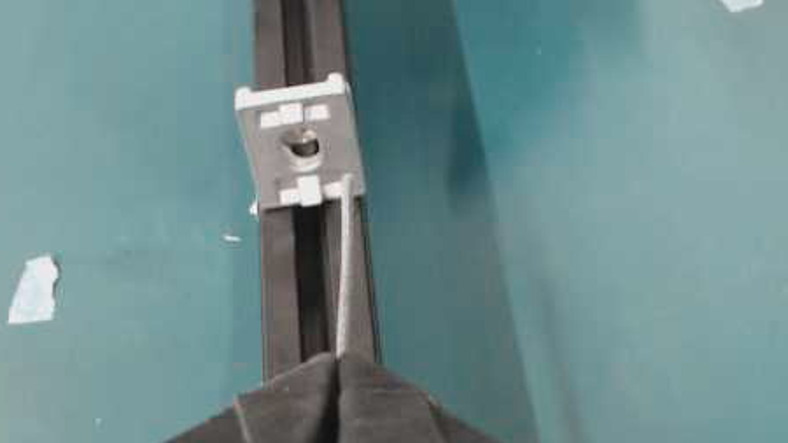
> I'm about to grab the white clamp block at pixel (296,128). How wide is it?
1.9 cm, roughly.
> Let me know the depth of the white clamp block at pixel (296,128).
Maybe 19.7 cm.
